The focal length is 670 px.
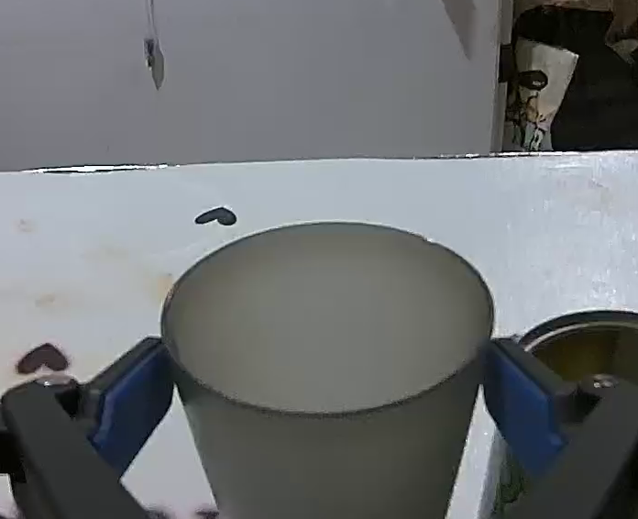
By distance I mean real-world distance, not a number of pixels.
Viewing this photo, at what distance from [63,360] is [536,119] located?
3.349 ft

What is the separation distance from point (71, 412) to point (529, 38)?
1.184m

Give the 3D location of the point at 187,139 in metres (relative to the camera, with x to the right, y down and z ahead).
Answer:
(-0.222, -0.199, 1.125)

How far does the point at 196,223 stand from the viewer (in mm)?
439

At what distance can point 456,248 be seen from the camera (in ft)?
1.327

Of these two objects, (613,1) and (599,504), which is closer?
(599,504)

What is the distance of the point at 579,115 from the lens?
1.151m

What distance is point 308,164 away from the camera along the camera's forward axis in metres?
0.521

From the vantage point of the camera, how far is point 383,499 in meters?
0.123

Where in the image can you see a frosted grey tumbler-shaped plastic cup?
(331, 374)

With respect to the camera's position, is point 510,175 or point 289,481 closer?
point 289,481

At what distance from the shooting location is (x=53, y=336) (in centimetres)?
32.6

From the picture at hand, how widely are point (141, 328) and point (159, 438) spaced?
8.1 centimetres

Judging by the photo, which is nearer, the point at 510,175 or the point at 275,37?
the point at 510,175

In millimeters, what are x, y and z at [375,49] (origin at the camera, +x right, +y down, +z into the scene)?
(91, -336, 1065)

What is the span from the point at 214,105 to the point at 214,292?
1.004 metres

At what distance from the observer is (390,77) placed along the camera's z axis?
3.571 ft

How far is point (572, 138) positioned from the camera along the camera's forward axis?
117.0 cm
